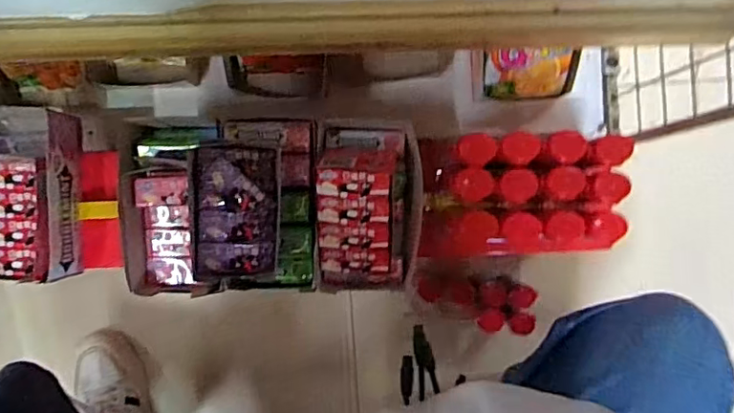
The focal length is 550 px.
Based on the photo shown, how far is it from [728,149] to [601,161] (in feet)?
1.520

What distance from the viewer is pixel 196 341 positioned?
779 mm

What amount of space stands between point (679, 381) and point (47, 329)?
2.504 feet

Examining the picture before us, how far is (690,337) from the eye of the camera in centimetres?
51.4

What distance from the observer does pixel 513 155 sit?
49.7 centimetres

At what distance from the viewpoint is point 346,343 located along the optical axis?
0.791 meters

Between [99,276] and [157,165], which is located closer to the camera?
[157,165]

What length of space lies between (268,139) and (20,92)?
1.110 feet

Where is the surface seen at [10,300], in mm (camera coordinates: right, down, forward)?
(-481, 127, 749)

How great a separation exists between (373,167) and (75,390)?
530mm

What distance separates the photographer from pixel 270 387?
31.32 inches

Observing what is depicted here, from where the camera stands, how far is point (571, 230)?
507 mm

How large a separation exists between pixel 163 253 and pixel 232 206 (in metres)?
0.107

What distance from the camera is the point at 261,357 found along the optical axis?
79.5cm

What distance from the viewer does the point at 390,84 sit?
0.669 meters

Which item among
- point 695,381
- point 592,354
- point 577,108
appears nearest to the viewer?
point 695,381

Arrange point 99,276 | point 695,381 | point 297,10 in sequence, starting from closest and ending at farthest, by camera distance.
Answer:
1. point 297,10
2. point 695,381
3. point 99,276

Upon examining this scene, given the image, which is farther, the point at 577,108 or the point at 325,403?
the point at 325,403

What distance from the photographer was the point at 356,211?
0.503 metres

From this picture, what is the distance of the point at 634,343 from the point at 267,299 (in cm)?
47.9

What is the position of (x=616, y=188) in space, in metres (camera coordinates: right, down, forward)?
(0.226, -0.016, 0.501)

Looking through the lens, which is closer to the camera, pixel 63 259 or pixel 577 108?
pixel 63 259

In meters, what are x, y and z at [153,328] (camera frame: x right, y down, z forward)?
(-0.304, 0.173, 0.789)
